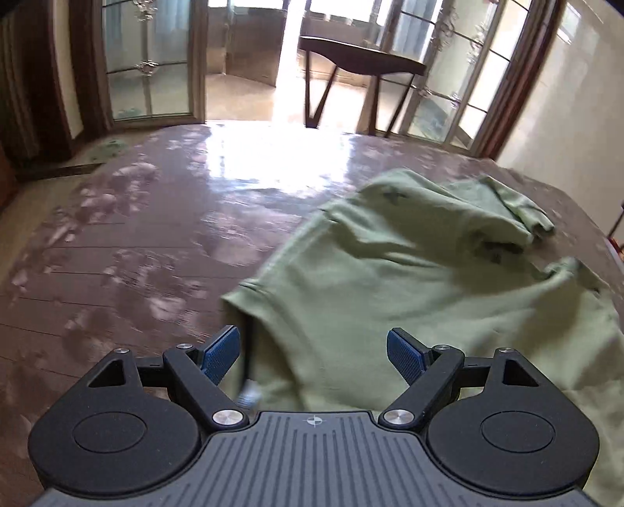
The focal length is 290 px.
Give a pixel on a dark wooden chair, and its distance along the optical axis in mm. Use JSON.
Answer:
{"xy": [363, 66], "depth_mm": 912}

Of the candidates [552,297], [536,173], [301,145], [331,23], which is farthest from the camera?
[331,23]

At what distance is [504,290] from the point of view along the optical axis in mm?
287

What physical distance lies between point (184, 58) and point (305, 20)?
1.572 metres

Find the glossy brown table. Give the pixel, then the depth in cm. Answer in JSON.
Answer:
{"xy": [137, 242], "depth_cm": 26.5}

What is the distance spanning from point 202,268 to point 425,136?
261.7cm

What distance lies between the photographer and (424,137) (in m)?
2.318

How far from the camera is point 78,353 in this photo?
18.2cm

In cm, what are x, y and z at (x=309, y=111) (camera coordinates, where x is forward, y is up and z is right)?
(103.6, 60.5, -1.6)

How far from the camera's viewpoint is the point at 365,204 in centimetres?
33.2

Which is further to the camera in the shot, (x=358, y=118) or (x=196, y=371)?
(x=358, y=118)

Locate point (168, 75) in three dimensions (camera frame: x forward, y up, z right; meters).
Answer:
(1.657, 1.435, -1.092)

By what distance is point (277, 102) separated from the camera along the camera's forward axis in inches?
94.08

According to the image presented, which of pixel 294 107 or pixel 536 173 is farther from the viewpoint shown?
pixel 294 107

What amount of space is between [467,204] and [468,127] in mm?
2600

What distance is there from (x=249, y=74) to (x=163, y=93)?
1374 millimetres

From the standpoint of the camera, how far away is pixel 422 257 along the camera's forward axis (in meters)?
0.298

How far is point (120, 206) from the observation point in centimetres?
29.3

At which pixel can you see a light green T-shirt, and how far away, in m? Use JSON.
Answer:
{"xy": [410, 281], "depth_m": 0.277}

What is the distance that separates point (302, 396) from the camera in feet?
0.619
